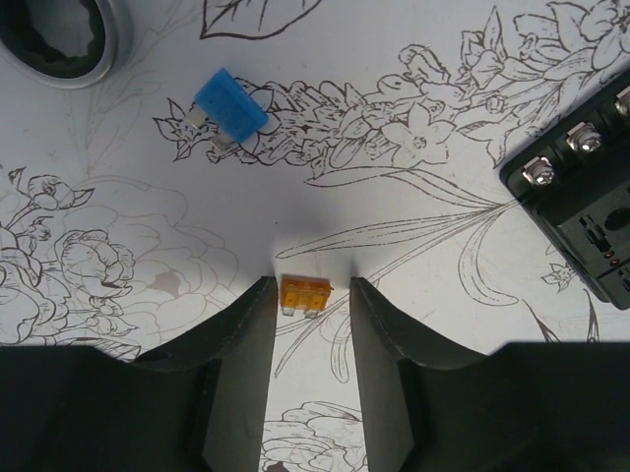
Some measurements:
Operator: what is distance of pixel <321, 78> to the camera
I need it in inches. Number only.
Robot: 4.4
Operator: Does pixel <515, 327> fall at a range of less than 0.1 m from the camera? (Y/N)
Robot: N
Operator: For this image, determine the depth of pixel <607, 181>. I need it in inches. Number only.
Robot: 4.5
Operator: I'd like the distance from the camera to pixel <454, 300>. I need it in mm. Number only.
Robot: 162
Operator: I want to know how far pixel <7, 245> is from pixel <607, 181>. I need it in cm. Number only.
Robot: 20.1
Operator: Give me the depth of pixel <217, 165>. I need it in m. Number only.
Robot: 0.124
